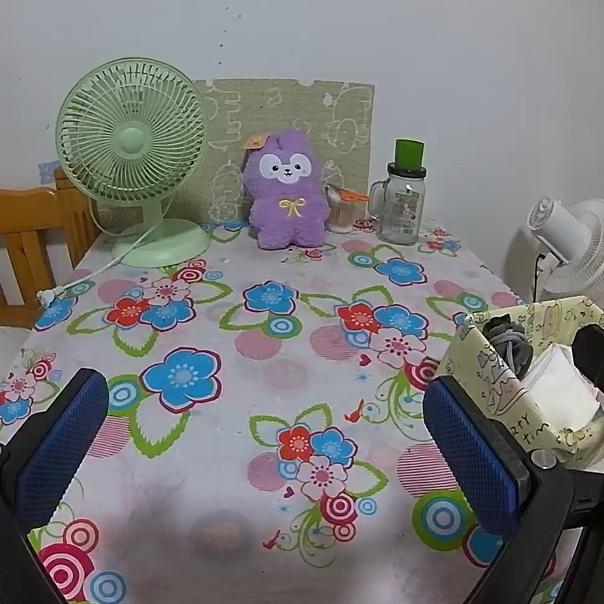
Is the yellow patterned box at (x=470, y=360) or is the green lid at (x=408, y=156) the farther one from the camera?
(1) the yellow patterned box
(2) the green lid
(2) the green lid

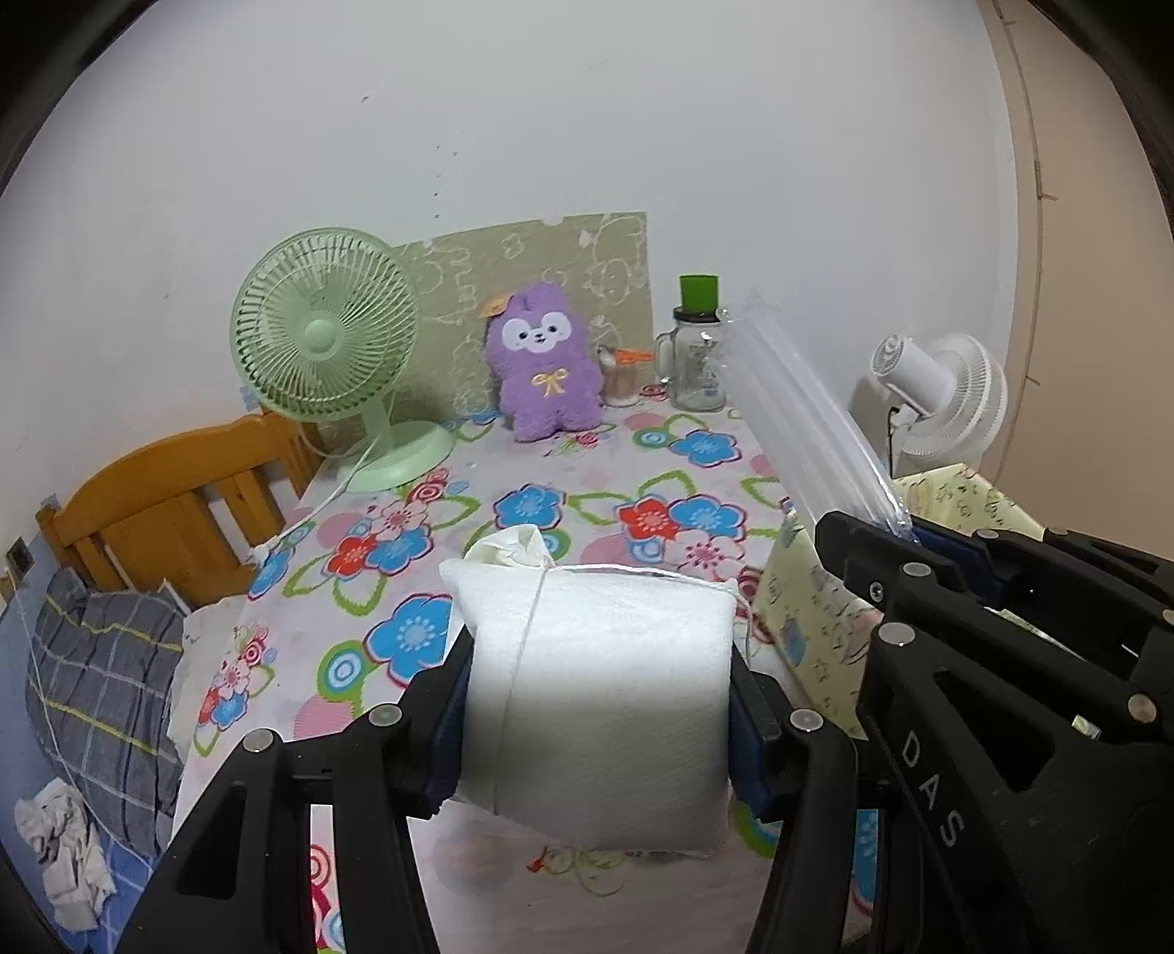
Is the green lid at (x=698, y=289) or is the green desk fan at (x=323, y=316) the farther one from the camera?
(1) the green desk fan
(2) the green lid
(2) the green lid

